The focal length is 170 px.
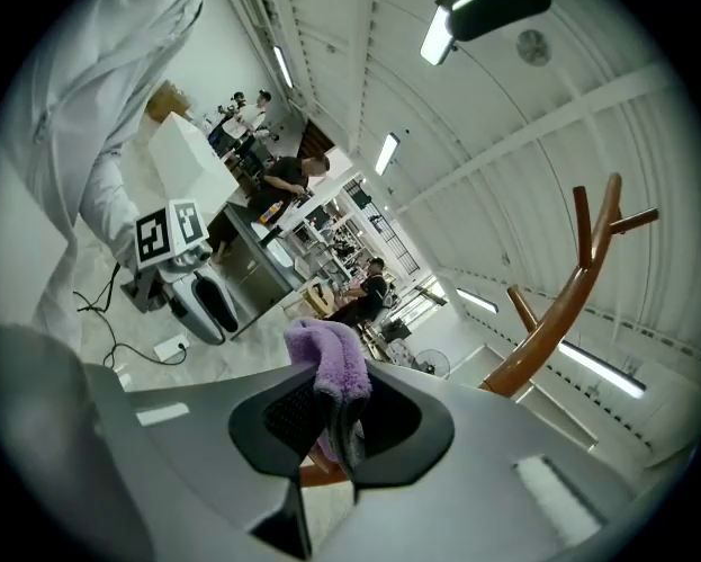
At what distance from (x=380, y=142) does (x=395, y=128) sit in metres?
0.632

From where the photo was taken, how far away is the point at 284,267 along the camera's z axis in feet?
3.887

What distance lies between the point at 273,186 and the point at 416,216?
3.207m

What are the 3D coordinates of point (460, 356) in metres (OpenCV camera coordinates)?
(2.858, 1.961, 3.774)

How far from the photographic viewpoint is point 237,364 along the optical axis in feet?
3.680

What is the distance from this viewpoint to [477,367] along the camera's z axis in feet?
10.767

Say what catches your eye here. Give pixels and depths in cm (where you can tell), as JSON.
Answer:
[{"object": "pole", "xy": [555, 317]}, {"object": "cloth", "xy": [332, 362], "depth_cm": 8.2}]

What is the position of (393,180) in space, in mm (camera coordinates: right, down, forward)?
(941, -2182, 3331)

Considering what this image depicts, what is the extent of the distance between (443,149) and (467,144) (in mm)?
388

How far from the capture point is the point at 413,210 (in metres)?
3.536

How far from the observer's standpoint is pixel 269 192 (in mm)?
1392

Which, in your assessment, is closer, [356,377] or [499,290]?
[356,377]

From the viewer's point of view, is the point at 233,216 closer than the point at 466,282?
Yes

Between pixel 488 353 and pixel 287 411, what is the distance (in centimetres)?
503.5

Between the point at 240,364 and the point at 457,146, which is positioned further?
the point at 457,146

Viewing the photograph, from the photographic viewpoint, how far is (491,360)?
10.316 feet

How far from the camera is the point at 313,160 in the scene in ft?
4.566

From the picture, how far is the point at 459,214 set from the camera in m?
2.272
